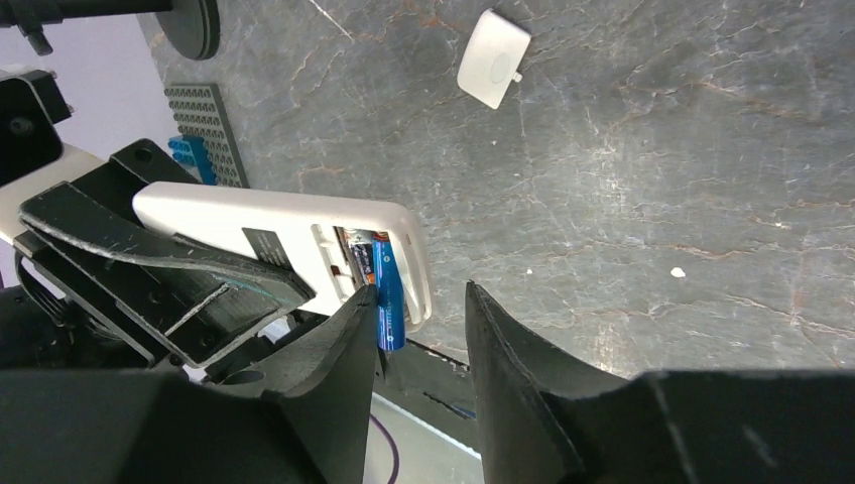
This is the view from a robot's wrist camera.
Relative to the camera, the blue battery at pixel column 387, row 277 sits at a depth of 0.15 m.
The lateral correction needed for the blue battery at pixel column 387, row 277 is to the left.
